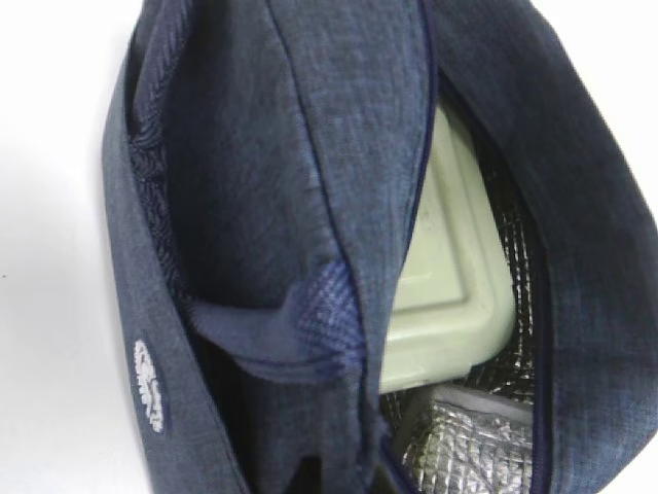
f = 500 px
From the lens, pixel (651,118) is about 340 mm away.
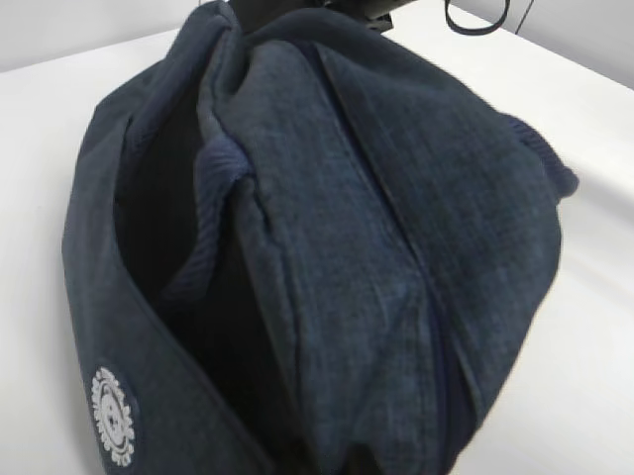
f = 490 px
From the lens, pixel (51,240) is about 298 mm away.
